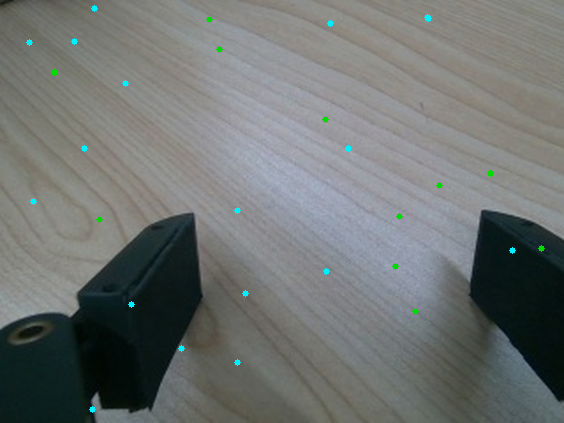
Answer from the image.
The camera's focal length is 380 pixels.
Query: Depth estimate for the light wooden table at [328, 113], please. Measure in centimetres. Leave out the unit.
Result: 13.3
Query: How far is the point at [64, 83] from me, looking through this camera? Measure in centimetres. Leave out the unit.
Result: 14.7
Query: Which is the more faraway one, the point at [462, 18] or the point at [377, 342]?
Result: point at [462, 18]
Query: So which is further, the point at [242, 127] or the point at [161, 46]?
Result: point at [161, 46]
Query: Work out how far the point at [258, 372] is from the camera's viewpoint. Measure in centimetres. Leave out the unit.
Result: 9.4
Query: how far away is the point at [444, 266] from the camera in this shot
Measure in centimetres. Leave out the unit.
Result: 10.4
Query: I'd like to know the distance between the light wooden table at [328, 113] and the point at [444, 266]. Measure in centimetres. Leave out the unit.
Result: 6.4
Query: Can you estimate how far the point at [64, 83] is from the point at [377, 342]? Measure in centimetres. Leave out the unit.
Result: 14.3
